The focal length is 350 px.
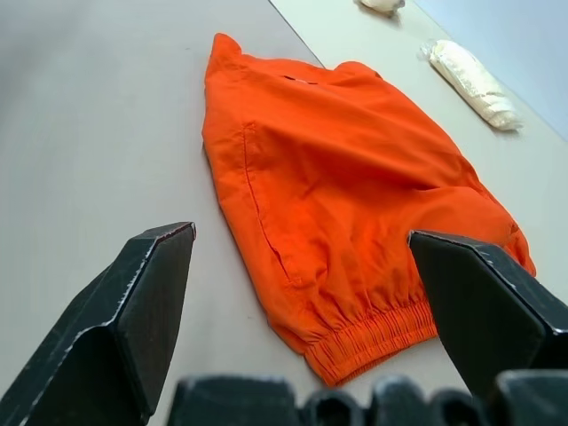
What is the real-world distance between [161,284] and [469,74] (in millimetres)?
577

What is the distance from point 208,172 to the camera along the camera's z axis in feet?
0.91

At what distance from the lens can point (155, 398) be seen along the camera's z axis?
0.07 m

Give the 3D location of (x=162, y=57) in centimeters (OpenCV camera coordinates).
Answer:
(-11.5, -15.1, 34.1)

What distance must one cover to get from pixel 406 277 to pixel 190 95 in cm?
24.3

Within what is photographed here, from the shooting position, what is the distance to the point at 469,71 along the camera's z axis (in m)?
0.52

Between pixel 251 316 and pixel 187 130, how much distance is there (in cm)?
16.6

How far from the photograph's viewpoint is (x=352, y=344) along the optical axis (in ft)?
0.71

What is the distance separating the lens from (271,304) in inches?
8.40

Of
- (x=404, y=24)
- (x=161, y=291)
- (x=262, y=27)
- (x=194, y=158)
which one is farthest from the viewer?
(x=404, y=24)

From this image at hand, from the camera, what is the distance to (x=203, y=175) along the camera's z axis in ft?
0.90

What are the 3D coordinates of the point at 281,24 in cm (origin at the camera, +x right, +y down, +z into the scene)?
(0.1, -25.1, 47.0)

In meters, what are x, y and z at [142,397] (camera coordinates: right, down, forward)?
(-0.025, 0.034, 0.063)

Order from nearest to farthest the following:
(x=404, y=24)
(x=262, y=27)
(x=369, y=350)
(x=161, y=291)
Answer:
(x=161, y=291) < (x=369, y=350) < (x=262, y=27) < (x=404, y=24)

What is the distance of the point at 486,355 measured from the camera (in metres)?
0.07

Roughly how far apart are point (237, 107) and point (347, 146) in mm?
98

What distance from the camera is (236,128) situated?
27.9 cm

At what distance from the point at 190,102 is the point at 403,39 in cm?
43.7

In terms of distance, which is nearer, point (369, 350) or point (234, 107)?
point (369, 350)

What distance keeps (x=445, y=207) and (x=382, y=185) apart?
51 millimetres

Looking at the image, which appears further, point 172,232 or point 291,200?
point 291,200

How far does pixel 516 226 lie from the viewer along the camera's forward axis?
0.884 feet
